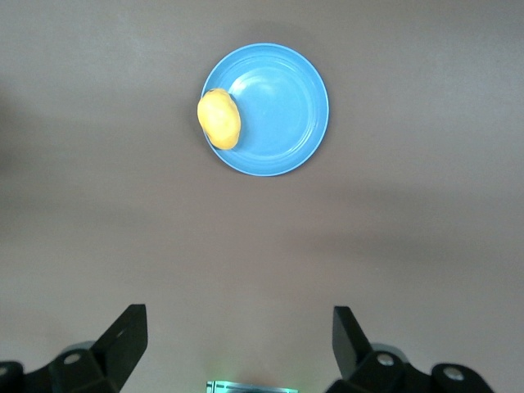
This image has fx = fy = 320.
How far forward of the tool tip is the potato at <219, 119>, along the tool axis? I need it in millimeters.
309 millimeters
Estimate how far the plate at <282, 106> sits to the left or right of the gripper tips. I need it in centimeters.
4.4 centimeters to the right
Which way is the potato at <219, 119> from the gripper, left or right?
Left
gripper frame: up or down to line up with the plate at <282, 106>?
Up
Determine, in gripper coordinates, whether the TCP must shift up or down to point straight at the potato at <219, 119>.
Up
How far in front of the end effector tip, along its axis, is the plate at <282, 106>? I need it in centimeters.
36.5 centimeters
